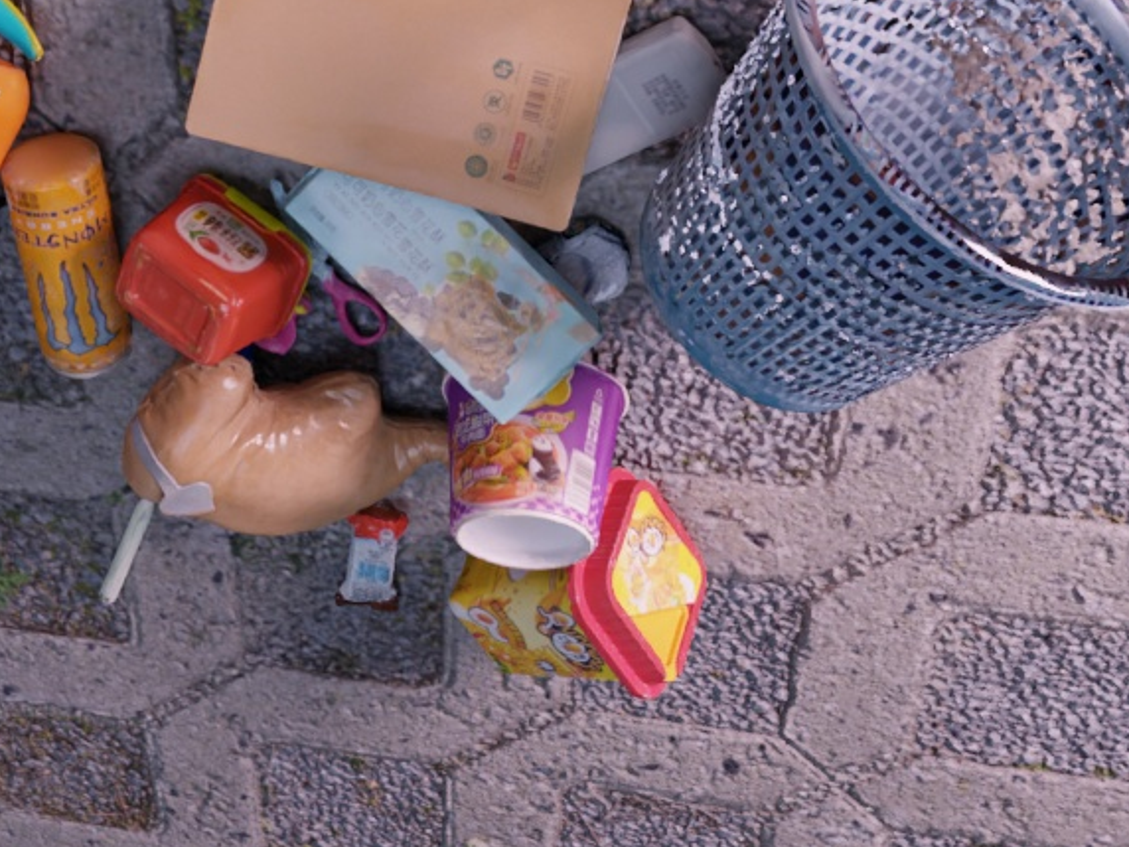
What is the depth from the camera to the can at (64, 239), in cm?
107.5
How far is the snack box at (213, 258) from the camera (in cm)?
103.3
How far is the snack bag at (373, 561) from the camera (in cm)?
120.6
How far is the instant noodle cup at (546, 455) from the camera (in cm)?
105.4
